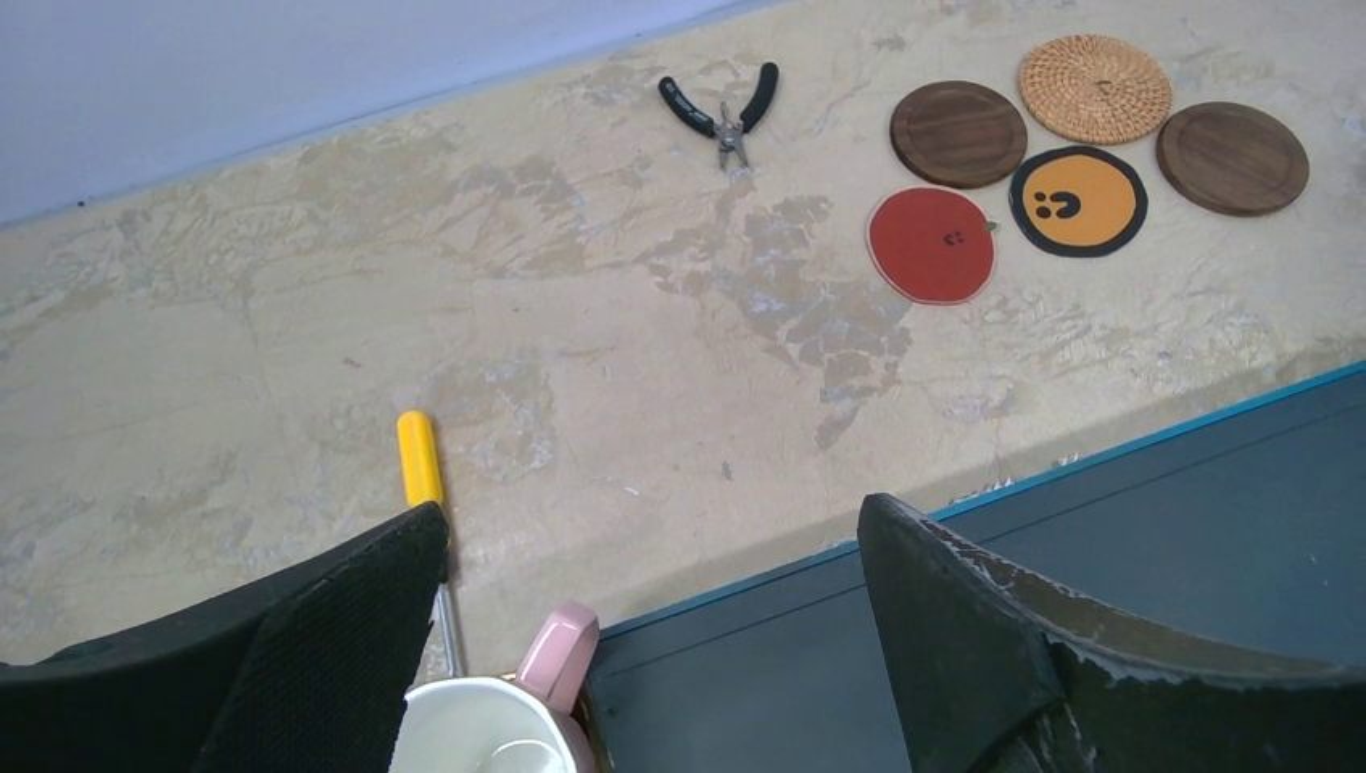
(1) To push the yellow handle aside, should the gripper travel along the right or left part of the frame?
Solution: Left
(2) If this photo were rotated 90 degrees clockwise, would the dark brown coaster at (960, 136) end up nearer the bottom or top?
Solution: Bottom
